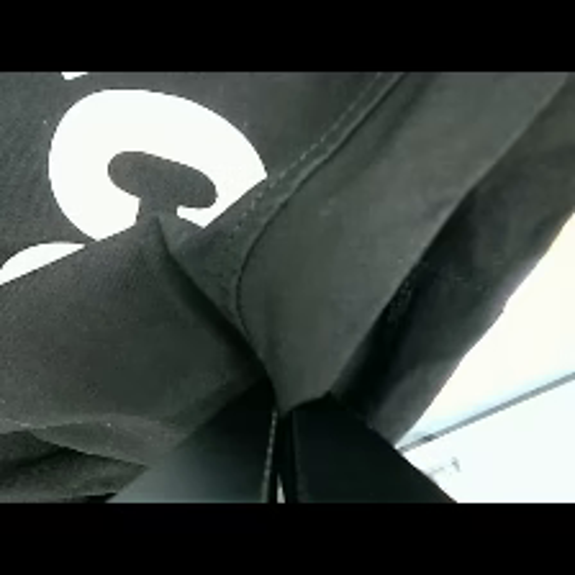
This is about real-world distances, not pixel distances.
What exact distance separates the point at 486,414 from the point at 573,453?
0.167ft

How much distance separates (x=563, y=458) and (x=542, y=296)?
3.24 inches

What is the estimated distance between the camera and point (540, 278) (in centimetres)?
22.4

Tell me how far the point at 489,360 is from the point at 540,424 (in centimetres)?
4.3

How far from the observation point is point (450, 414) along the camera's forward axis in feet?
0.803

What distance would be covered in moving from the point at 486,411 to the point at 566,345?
4.0 cm

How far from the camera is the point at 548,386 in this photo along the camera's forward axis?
0.805 ft

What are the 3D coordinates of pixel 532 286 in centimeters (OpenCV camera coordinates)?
(9.6, -0.4, 22.5)

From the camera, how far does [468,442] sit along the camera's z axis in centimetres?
25.2

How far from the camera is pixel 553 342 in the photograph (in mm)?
238

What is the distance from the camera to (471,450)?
0.834 ft

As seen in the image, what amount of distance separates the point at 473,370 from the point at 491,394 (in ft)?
0.048

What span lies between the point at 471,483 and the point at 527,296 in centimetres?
8.8

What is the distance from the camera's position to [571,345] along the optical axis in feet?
0.787

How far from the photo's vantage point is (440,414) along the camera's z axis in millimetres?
244

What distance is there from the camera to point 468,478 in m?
0.260

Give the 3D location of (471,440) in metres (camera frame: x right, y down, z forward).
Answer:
(0.083, 0.059, 0.252)

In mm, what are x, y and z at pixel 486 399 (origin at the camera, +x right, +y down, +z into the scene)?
(86, 40, 244)
